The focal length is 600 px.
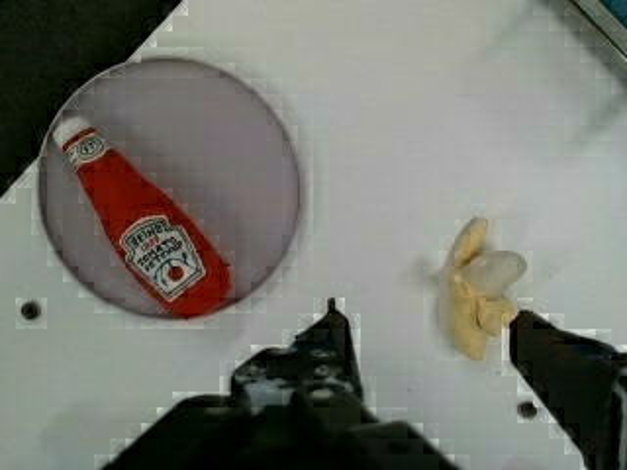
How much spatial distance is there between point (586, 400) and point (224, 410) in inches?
3.37

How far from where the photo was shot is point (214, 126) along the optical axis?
21.97 inches

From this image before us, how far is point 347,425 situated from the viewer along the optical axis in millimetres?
98

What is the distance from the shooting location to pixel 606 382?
0.13 metres

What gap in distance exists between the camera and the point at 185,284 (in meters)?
0.52

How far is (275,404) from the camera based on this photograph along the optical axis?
4.31 inches

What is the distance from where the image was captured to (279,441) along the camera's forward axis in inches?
4.11

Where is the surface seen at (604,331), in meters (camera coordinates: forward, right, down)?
(0.580, 0.278, 0.093)

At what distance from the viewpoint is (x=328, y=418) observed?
0.10 m

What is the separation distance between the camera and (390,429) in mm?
92

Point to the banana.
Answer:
[477,286]

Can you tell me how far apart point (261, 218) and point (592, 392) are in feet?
1.45

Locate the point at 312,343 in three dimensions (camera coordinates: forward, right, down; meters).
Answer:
(0.140, 0.000, 0.025)
